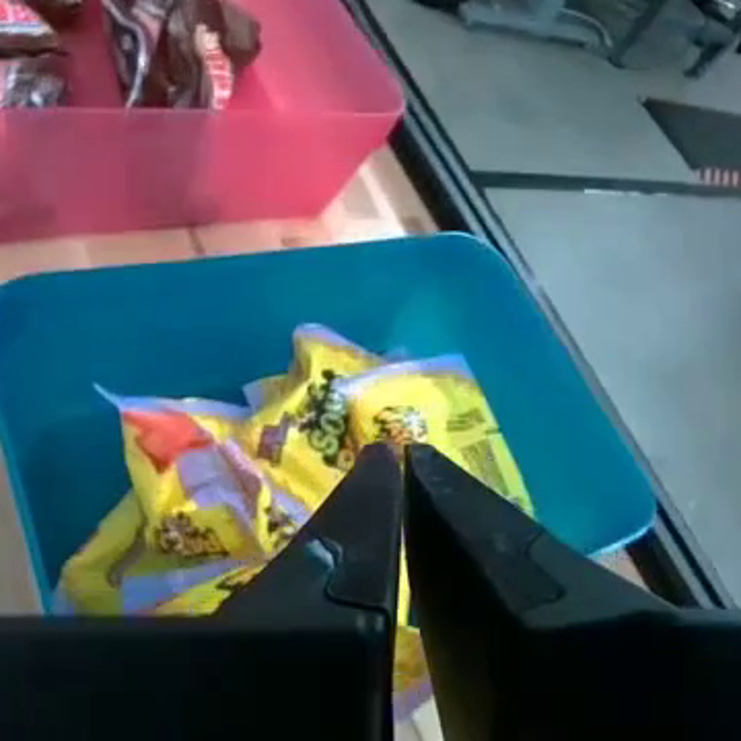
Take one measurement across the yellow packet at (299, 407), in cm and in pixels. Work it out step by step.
Actual span: about 3.7 cm
Endpoints: (263, 387), (351, 437)
Span in the image = sqrt((351 - 263)^2 + (437 - 387)^2) = 101 px
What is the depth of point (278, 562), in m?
0.067
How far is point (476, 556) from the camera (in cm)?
7.0
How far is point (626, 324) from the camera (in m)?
1.891
